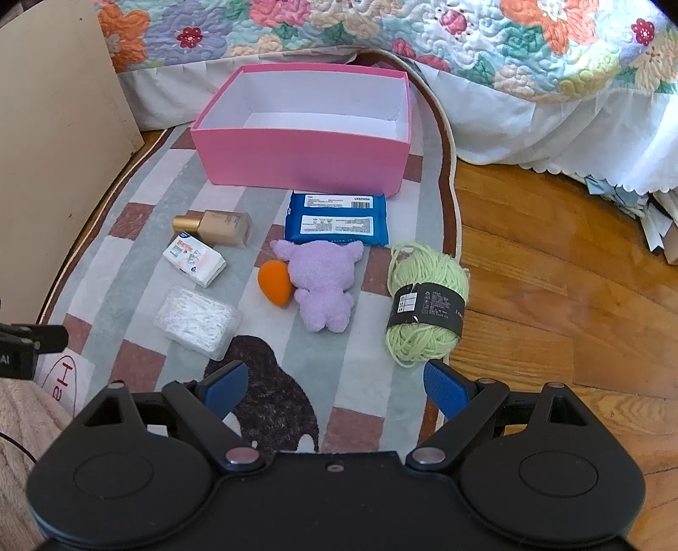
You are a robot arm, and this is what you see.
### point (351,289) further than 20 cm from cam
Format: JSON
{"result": true}

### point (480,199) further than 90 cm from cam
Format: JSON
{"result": false}

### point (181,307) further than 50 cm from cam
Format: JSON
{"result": false}

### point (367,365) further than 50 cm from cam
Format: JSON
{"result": false}

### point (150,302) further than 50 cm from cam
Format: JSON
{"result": false}

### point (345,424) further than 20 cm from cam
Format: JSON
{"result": true}

